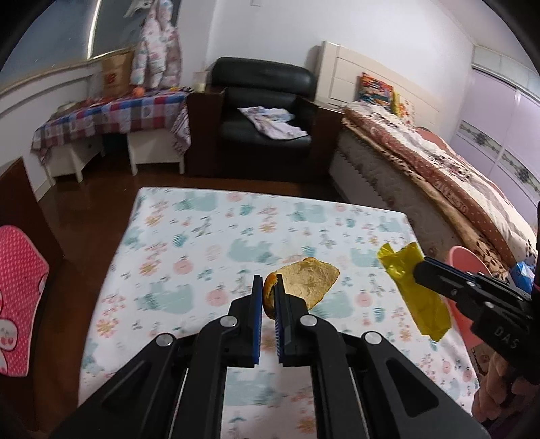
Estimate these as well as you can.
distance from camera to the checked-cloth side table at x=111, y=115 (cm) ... 81.6
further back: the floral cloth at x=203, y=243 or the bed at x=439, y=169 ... bed
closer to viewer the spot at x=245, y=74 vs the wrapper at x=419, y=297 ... wrapper at x=419, y=297
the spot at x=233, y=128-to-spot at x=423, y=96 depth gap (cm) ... 40.7
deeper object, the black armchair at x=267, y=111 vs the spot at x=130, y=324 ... black armchair at x=267, y=111
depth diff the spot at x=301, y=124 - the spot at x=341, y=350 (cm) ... 117.9
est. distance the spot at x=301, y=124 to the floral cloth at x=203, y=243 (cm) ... 124.3
